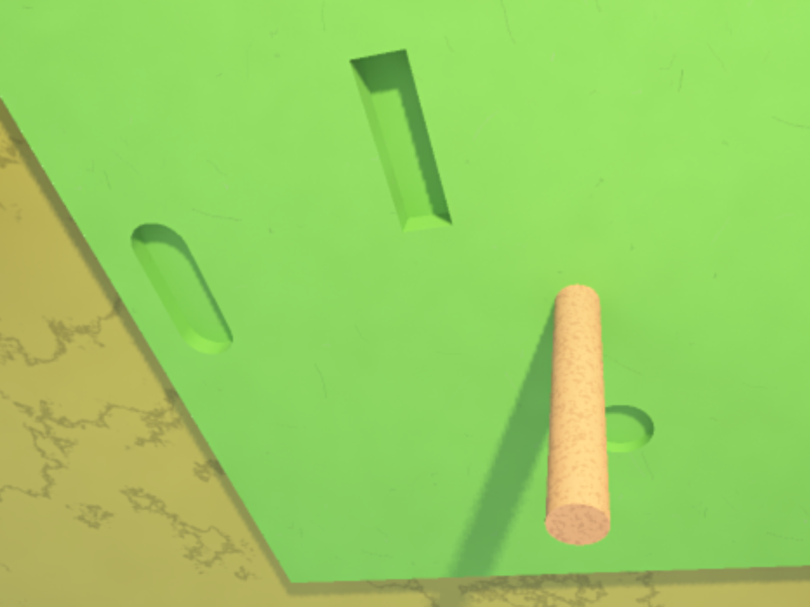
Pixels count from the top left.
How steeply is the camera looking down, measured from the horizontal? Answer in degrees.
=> 53
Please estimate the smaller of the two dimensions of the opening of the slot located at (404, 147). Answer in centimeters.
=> 1.2
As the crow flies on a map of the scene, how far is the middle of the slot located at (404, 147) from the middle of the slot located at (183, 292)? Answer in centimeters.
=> 7.5
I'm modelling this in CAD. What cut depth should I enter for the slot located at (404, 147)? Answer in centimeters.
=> 0.7
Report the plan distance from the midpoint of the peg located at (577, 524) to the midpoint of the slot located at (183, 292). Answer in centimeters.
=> 10.2
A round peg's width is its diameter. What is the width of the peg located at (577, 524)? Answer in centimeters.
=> 1.1
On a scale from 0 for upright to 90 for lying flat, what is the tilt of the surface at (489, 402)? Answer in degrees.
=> 90
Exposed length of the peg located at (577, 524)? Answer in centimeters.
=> 6.6
